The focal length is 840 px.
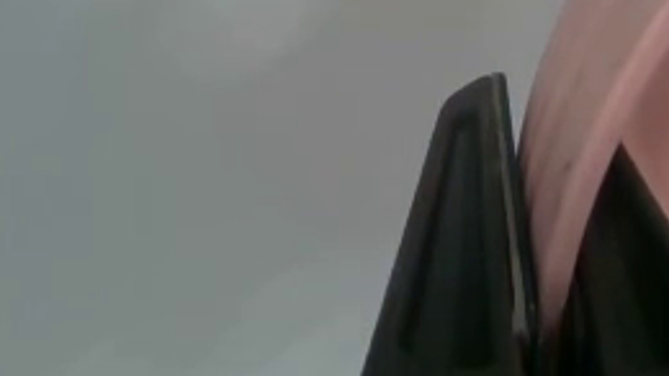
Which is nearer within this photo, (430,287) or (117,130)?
(430,287)

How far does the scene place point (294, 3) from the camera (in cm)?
16.1

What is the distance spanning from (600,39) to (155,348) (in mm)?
147

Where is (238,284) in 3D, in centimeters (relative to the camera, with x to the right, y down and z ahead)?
(-2.2, 2.3, 20.8)

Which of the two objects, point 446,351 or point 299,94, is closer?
point 446,351

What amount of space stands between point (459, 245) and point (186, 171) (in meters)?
0.096

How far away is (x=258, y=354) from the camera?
0.236m

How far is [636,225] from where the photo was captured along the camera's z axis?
86mm

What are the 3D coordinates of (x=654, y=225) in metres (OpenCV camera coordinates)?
(0.034, 0.004, 0.085)

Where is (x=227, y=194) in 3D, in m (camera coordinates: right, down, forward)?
(-0.022, 0.001, 0.185)

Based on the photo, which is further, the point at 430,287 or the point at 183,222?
the point at 183,222

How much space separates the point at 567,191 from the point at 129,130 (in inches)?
3.81

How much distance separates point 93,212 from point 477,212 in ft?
0.312

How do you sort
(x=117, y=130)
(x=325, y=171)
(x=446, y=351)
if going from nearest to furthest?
(x=446, y=351), (x=117, y=130), (x=325, y=171)

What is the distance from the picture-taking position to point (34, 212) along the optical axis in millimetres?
154

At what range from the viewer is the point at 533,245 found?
0.086m

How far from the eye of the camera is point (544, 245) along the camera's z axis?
0.083 metres

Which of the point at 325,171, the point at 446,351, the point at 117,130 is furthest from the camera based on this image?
the point at 325,171

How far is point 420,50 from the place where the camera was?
7.75 inches

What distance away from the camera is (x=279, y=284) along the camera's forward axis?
0.220 meters

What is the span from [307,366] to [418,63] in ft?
0.352

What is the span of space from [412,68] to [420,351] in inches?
5.16

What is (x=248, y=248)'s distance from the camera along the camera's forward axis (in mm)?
202
